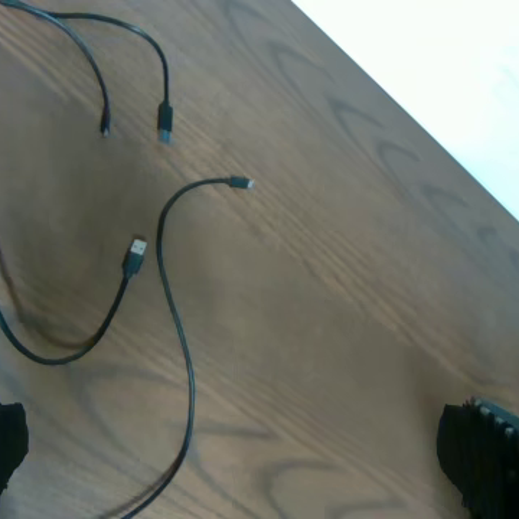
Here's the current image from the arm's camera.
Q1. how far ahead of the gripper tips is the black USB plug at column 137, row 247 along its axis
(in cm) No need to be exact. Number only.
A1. 32

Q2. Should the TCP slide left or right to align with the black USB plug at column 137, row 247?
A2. left

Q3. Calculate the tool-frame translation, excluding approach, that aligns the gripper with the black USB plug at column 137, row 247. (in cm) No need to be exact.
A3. 9 to the left, 11 down

